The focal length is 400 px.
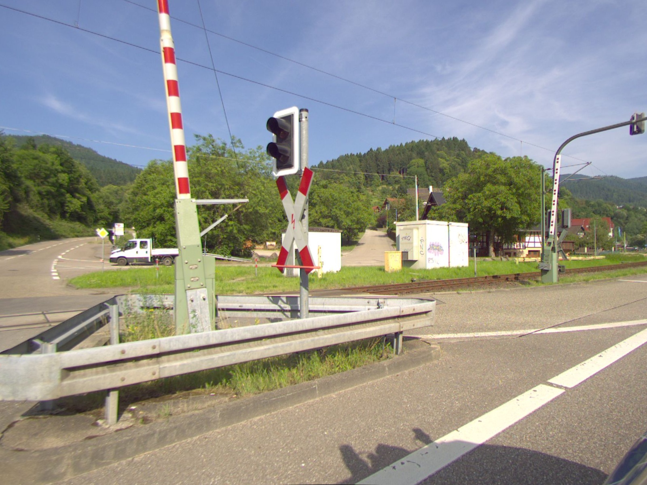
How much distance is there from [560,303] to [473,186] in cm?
4237

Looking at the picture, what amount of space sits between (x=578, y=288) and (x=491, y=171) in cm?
3190

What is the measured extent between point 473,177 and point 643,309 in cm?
4148

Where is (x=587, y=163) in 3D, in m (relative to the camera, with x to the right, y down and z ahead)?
(18.50, -5.30, 27.65)

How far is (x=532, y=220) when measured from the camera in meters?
51.9

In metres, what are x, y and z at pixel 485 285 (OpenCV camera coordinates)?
(6.15, 1.58, 15.15)

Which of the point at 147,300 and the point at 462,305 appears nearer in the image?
the point at 147,300

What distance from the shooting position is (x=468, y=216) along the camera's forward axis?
44.5 m

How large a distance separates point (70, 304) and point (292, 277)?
31.3 feet

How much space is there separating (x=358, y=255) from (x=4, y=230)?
5827 cm

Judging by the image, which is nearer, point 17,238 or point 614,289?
point 614,289

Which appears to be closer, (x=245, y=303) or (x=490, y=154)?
(x=245, y=303)

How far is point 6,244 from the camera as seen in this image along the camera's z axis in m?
53.8

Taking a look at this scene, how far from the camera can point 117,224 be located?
188 feet

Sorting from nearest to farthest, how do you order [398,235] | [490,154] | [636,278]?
[636,278], [398,235], [490,154]

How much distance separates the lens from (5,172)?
6294 cm

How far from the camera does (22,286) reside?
16.3 meters

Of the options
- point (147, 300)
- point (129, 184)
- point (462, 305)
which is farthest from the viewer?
point (129, 184)

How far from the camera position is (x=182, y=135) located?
203 inches

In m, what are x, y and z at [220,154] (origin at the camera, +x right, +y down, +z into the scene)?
(-10.27, -8.42, 40.07)

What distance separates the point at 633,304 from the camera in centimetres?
985

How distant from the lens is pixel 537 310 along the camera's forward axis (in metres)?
8.90

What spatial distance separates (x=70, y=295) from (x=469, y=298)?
12.3 meters
